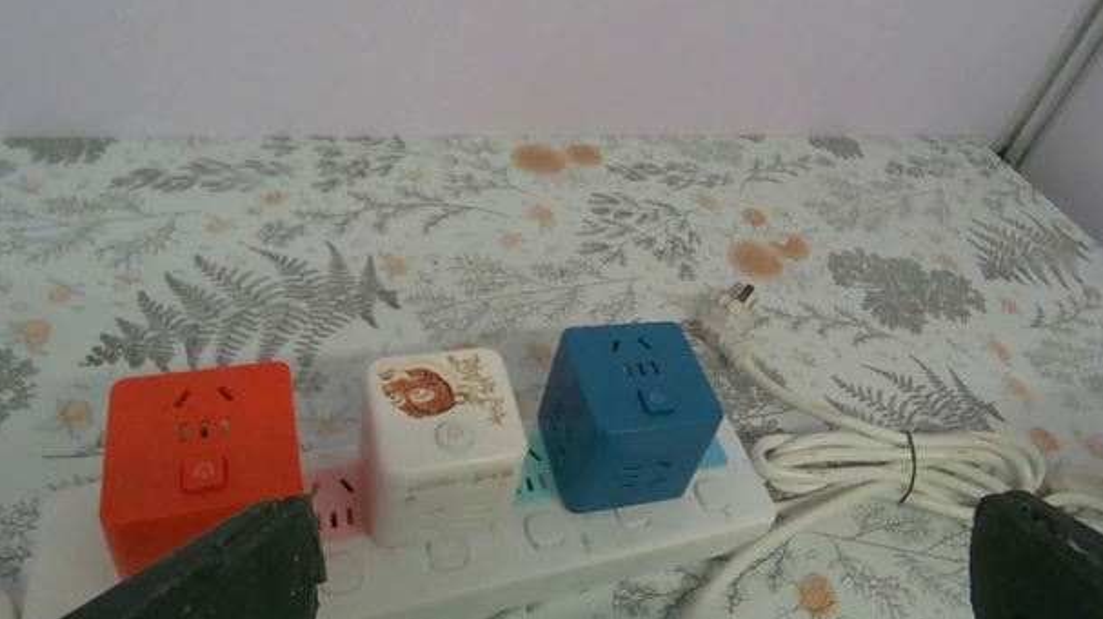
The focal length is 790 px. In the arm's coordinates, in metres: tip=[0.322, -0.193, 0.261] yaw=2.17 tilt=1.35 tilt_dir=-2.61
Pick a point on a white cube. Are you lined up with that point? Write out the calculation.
White cube: at (444, 438)
Spot straight below the gripper: below the picture
Gap right in the picture: about -0.031 m
Gap up in the picture: about 0.132 m
Picture right, in the arm's axes = (cos(yaw), sin(yaw)) = (cos(2.17), sin(2.17)) = (-0.564, 0.826)
Picture up, in the arm's axes = (-sin(yaw), cos(yaw)) = (-0.826, -0.564)
Move = gap right * picture right + gap up * picture up = -0.031 * (-0.564, 0.826) + 0.132 * (-0.826, -0.564) = (-0.092, -0.100) m
New position = tip + move = (0.322, -0.193) + (-0.092, -0.100) = (0.230, -0.293) m
Length of the move = sqrt((-0.092)^2 + (-0.100)^2) = 0.136 m
Lined up (within 0.02 m)? 0.136 >= 0.02, so no
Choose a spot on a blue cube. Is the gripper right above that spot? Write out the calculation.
Blue cube: at (631, 414)
Spot straight below the gripper: below the picture
Gap right in the picture: about 0.039 m
Gap up in the picture: about 0.157 m
Picture right, in the arm's axes = (cos(yaw), sin(yaw)) = (cos(2.17), sin(2.17)) = (-0.564, 0.826)
Picture up, in the arm's axes = (-sin(yaw), cos(yaw)) = (-0.826, -0.564)
Move = gap right * picture right + gap up * picture up = 0.039 * (-0.564, 0.826) + 0.157 * (-0.826, -0.564) = (-0.152, -0.056) m
New position = tip + move = (0.322, -0.193) + (-0.152, -0.056) = (0.170, -0.249) m
Length of the move = sqrt((-0.152)^2 + (-0.056)^2) = 0.162 m
Lined up (within 0.02 m)? 0.162 >= 0.02, so no
